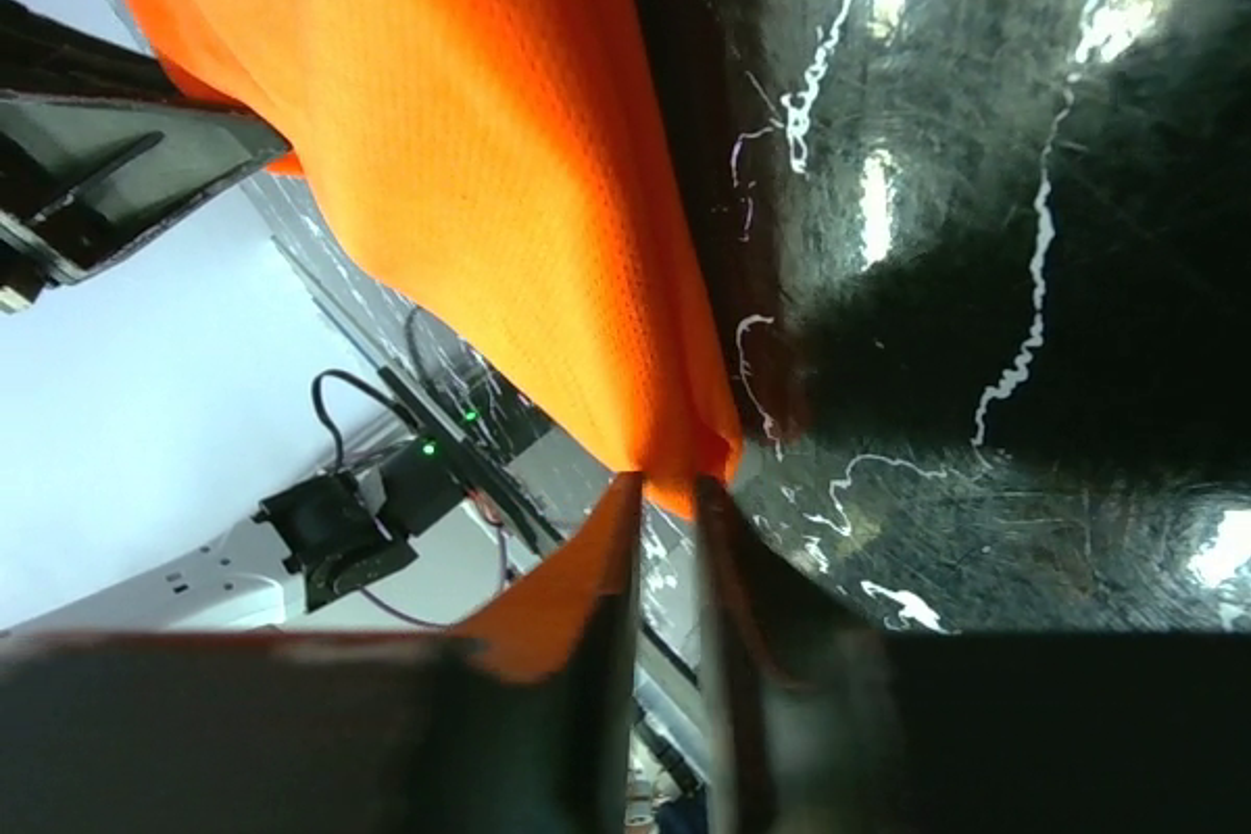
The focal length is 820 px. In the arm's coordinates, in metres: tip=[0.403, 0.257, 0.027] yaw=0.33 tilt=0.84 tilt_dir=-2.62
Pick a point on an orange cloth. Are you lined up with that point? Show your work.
Orange cloth: pixel (428, 26)
Spot straight below the gripper: (739, 424)
Offset right in the picture ≈ -0.039 m
Offset up in the picture ≈ 0.076 m
Picture right, in the arm's axes = (cos(yaw), sin(yaw)) = (cos(0.33), sin(0.33)) = (0.946, 0.324)
Picture up, in the arm's axes = (-sin(yaw), cos(yaw)) = (-0.324, 0.946)
Move = offset right * picture right + offset up * picture up = -0.039 * (0.946, 0.324) + 0.076 * (-0.324, 0.946) = (-0.062, 0.059) m
Goal = tip + move = (0.403, 0.257) + (-0.062, 0.059) = (0.341, 0.316) m
Distance to move = sqrt((-0.062)^2 + 0.059^2) = 0.086 m
Lined up (within 0.02 m)? 0.086 >= 0.02, so no
